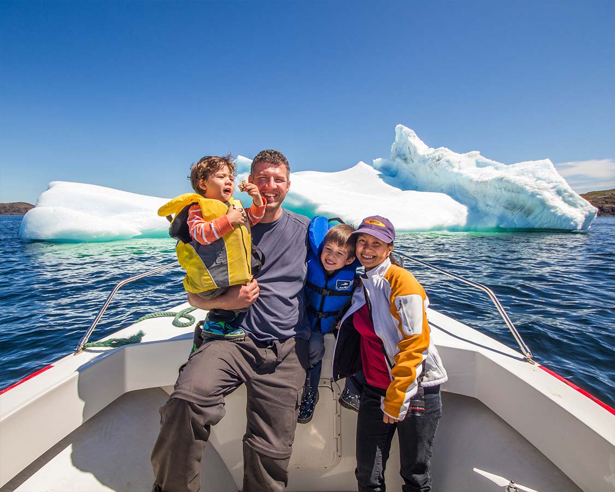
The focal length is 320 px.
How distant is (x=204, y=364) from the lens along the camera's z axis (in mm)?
1271

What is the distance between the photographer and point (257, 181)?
64.7 inches

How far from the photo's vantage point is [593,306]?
5.44 m

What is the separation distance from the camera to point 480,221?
68.3 ft

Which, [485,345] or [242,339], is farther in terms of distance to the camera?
[485,345]

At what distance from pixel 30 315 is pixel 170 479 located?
6020 mm

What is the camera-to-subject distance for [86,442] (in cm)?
151

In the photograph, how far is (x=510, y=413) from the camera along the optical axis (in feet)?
4.92

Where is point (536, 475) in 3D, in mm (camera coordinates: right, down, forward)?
(950, 954, 1325)

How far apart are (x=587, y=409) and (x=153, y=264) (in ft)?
35.0

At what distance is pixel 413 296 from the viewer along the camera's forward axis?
1.28m

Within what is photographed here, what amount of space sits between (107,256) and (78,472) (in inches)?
484

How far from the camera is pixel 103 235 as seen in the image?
16.3 m

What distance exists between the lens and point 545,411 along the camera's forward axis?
4.38 feet

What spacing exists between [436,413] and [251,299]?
912mm

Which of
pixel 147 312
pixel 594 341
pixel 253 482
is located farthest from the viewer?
pixel 147 312

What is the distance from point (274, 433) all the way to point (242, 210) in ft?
3.11

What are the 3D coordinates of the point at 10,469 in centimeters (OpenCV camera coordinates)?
(-111, 84, 120)

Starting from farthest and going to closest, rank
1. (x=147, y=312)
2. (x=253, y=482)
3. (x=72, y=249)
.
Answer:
(x=72, y=249)
(x=147, y=312)
(x=253, y=482)

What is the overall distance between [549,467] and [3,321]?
7053mm

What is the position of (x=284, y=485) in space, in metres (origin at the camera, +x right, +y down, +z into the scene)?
(-0.09, 0.98, 1.31)

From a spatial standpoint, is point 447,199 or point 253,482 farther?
point 447,199

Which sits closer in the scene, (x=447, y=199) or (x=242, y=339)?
(x=242, y=339)
